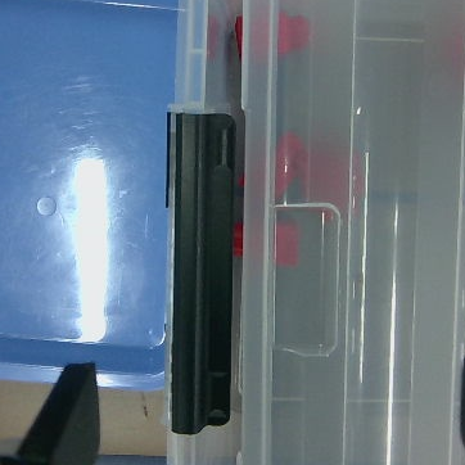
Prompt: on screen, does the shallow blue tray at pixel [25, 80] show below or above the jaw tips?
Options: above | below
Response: above

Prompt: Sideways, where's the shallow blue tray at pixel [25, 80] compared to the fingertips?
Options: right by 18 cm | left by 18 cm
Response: left by 18 cm

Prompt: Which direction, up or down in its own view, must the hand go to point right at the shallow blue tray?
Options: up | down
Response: up

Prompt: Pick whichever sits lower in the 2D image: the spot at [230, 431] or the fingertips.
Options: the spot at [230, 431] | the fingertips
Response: the spot at [230, 431]

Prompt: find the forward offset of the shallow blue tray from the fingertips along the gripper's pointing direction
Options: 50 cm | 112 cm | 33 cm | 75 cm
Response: 33 cm

